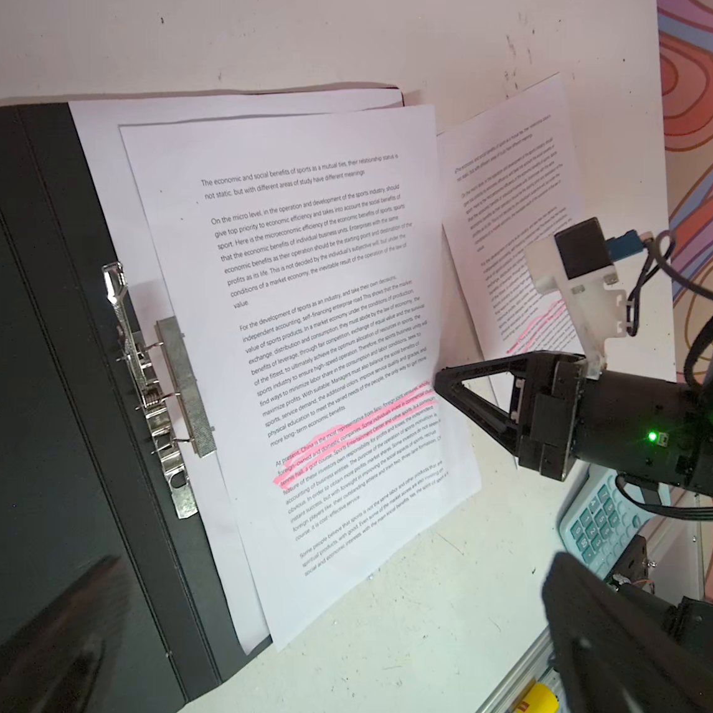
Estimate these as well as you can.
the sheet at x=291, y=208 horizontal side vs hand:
Left.
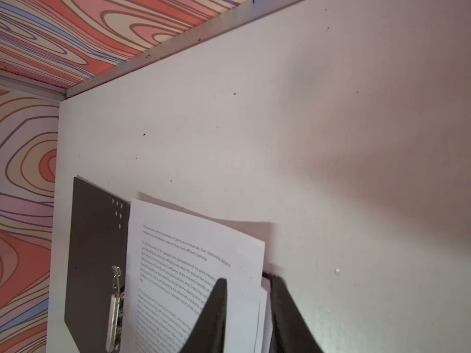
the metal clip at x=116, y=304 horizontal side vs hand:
Left.
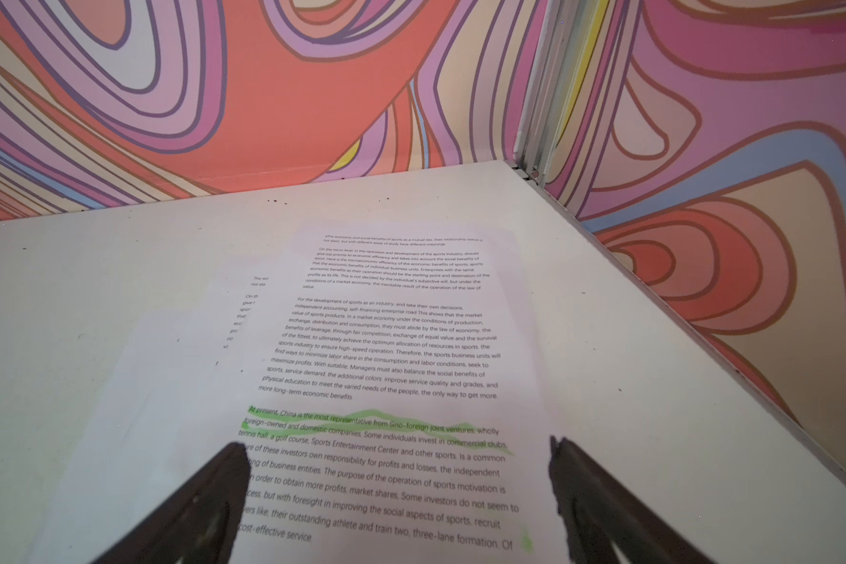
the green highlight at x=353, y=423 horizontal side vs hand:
Left.
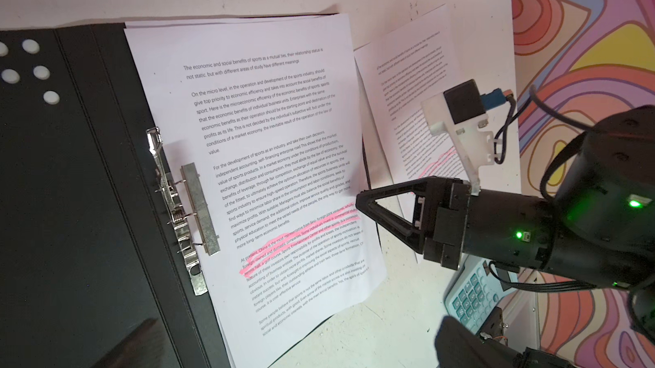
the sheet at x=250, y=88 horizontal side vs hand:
Left.
